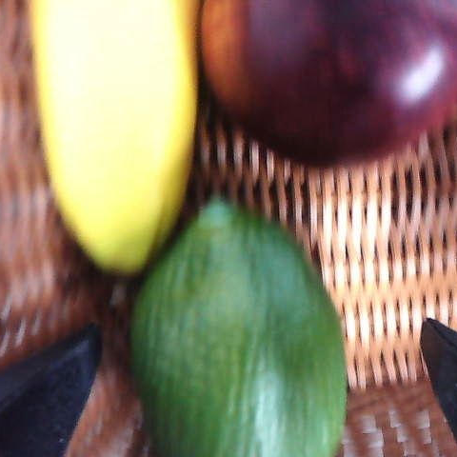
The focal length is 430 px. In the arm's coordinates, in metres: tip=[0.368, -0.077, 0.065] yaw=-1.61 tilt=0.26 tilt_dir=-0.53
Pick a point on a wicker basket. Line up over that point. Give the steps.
Wicker basket: pixel (408, 248)
Going straight down, the gripper lands at: (266, 332)
Gap right in the picture ~ 0.058 m
Gap up in the picture ~ 0.016 m
Picture right, in the arm's axes = (cos(yaw), sin(yaw)) = (cos(-1.61), sin(-1.61)) = (-0.039, -0.999)
Picture up, in the arm's axes = (-sin(yaw), cos(yaw)) = (0.999, -0.039)
Move = gap right * picture right + gap up * picture up = 0.058 * (-0.039, -0.999) + 0.016 * (0.999, -0.039) = (0.014, -0.059) m
New position = tip + move = (0.368, -0.077) + (0.014, -0.059) = (0.382, -0.136) m
Length of the move = sqrt(0.014**2 + (-0.059)**2) = 0.061 m
Lined up already (within 0.02 m)? 0.061 >= 0.02, so no
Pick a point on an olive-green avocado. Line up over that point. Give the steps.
Olive-green avocado: pixel (238, 333)
Going straight down, the gripper lands at: (266, 332)
Gap right in the picture ~ -0.009 m
Gap up in the picture ~ 0.009 m
Picture right, in the arm's axes = (cos(yaw), sin(yaw)) = (cos(-1.61), sin(-1.61)) = (-0.039, -0.999)
Picture up, in the arm's axes = (-sin(yaw), cos(yaw)) = (0.999, -0.039)
Move = gap right * picture right + gap up * picture up = -0.009 * (-0.039, -0.999) + 0.009 * (0.999, -0.039) = (0.009, 0.009) m
New position = tip + move = (0.368, -0.077) + (0.009, 0.009) = (0.377, -0.068) m
Length of the move = sqrt(0.009**2 + 0.009**2) = 0.013 m
Lined up already (within 0.02 m)? 0.013 < 0.02, so yes
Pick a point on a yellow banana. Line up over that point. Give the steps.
Yellow banana: pixel (114, 125)
Going straight down, the gripper lands at: (266, 332)
Gap right in the picture ~ -0.036 m
Gap up in the picture ~ 0.057 m
Picture right, in the arm's axes = (cos(yaw), sin(yaw)) = (cos(-1.61), sin(-1.61)) = (-0.039, -0.999)
Picture up, in the arm's axes = (-sin(yaw), cos(yaw)) = (0.999, -0.039)
Move = gap right * picture right + gap up * picture up = -0.036 * (-0.039, -0.999) + 0.057 * (0.999, -0.039) = (0.058, 0.034) m
New position = tip + move = (0.368, -0.077) + (0.058, 0.034) = (0.426, -0.043) m
Length of the move = sqrt(0.058**2 + 0.034**2) = 0.067 m
Lined up already (within 0.02 m)? 0.067 >= 0.02, so no
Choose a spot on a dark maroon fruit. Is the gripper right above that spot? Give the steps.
Dark maroon fruit: pixel (342, 67)
Going straight down, the gripper lands at: (266, 332)
Gap right in the picture ~ 0.013 m
Gap up in the picture ~ 0.067 m
Picture right, in the arm's axes = (cos(yaw), sin(yaw)) = (cos(-1.61), sin(-1.61)) = (-0.039, -0.999)
Picture up, in the arm's axes = (-sin(yaw), cos(yaw)) = (0.999, -0.039)
Move = gap right * picture right + gap up * picture up = 0.013 * (-0.039, -0.999) + 0.067 * (0.999, -0.039) = (0.066, -0.016) m
New position = tip + move = (0.368, -0.077) + (0.066, -0.016) = (0.434, -0.093) m
Length of the move = sqrt(0.066**2 + (-0.016)**2) = 0.068 m
Lined up (within 0.02 m)? 0.068 >= 0.02, so no
